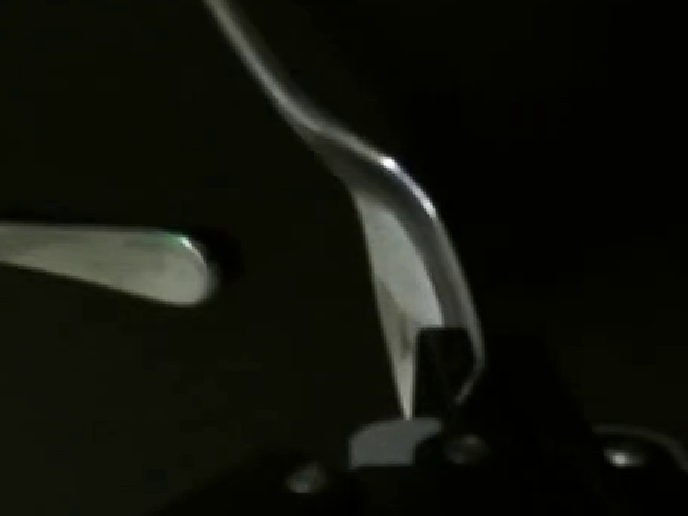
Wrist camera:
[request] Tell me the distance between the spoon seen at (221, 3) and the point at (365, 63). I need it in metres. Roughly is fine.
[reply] 0.03 meters
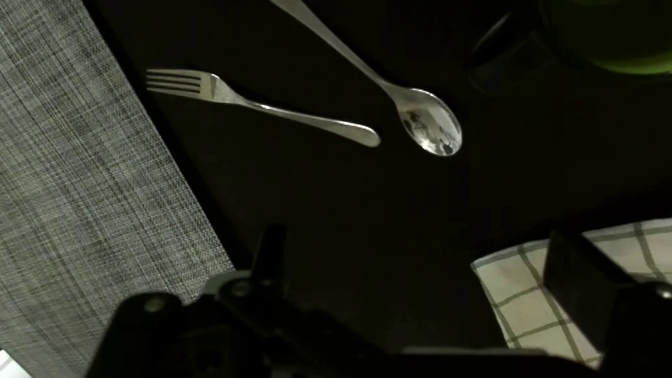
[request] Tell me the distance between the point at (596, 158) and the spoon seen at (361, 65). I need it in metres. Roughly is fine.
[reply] 0.17 meters
